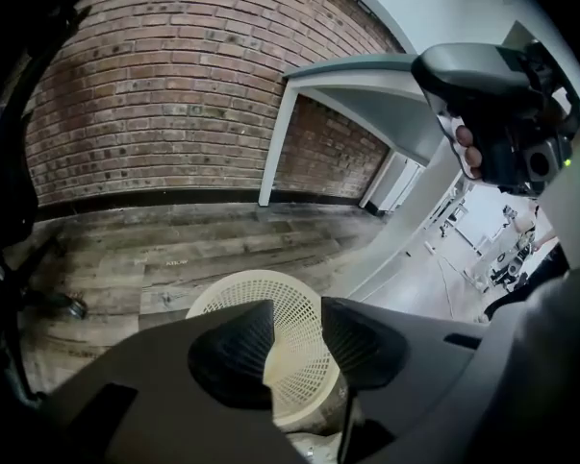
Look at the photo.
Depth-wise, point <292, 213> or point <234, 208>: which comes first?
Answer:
point <234, 208>
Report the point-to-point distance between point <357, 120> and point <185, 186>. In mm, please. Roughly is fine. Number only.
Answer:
1056
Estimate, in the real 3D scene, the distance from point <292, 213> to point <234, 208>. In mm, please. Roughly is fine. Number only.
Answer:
383
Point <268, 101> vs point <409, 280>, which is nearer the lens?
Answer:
point <268, 101>
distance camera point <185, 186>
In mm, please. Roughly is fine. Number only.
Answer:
686
